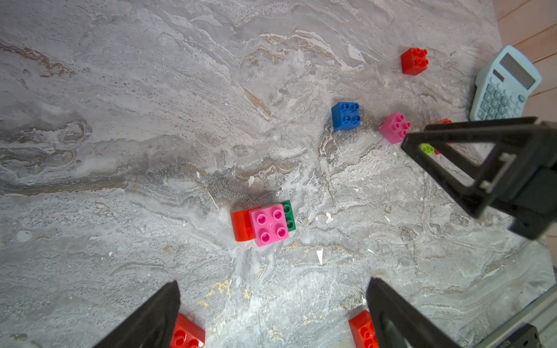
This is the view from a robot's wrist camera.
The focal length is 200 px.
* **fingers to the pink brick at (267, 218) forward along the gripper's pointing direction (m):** 0.09
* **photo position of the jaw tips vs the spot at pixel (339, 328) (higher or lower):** higher
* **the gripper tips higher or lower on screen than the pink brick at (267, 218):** lower
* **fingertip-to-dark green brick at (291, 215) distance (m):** 0.12
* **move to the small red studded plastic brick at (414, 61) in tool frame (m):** 0.23 to the right, then 0.10 up, then 0.30 forward
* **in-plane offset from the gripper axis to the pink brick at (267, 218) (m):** 0.01 to the left, then 0.03 down
